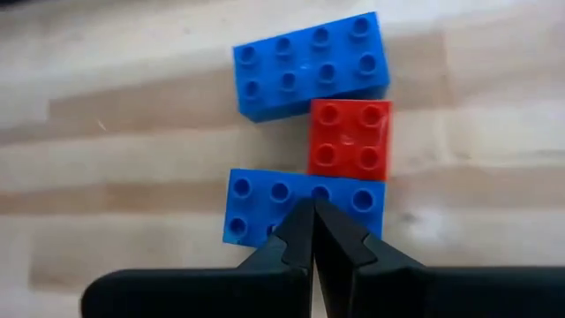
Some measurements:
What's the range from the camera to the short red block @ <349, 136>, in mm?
Roughly 115 millimetres from the viewpoint.
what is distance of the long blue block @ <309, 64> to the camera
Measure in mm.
That's 121 millimetres.
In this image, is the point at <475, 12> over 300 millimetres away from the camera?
nope
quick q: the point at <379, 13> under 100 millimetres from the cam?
nope
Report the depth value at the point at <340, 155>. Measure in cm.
I'd say 11.5 centimetres.
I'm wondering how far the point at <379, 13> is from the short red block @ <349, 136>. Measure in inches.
I'd say 2.7 inches.
